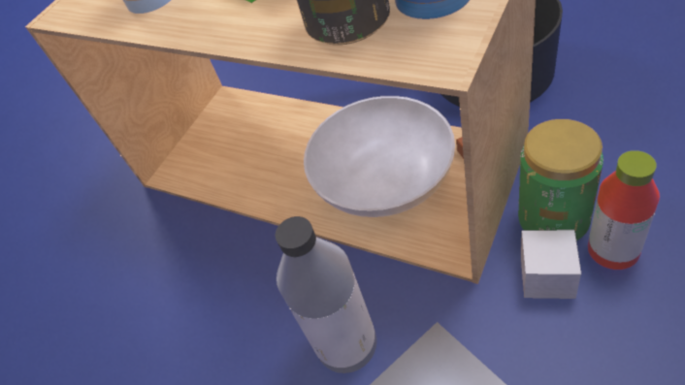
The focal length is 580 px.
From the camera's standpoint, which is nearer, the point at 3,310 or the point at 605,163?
the point at 605,163

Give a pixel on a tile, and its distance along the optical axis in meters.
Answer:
(440, 382), 0.563 meters

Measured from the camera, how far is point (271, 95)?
87.3cm

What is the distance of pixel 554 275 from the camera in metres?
0.56

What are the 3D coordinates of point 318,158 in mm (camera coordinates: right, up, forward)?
(-30, 43, 730)

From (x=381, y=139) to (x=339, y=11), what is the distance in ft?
1.08

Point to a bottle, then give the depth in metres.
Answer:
(324, 297), 0.477 metres

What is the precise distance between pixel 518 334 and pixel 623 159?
7.68 inches

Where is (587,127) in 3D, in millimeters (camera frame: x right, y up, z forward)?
(235, 63, 560)

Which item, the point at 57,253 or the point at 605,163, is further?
the point at 57,253

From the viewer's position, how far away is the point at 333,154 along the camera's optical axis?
2.444 feet

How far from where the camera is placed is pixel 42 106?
99.2cm

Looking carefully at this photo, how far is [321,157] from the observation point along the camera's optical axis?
2.407 feet

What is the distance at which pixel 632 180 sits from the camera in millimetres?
506

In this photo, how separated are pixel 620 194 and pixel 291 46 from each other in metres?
0.32

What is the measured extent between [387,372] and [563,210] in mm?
235

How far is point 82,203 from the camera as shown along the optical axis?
0.82m

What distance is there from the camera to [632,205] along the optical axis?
52.2 centimetres
